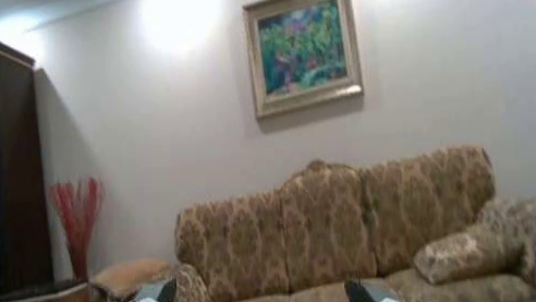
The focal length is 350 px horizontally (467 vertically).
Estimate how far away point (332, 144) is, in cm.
258.8
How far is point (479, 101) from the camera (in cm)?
243.9
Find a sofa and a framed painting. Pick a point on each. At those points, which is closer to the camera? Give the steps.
Sofa: pixel (349, 220), depth: about 223.1 cm
Framed painting: pixel (303, 47), depth: about 264.1 cm
Compare the depths: 223.1 < 264.1
Closer to the camera: sofa
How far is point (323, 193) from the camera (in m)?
2.297
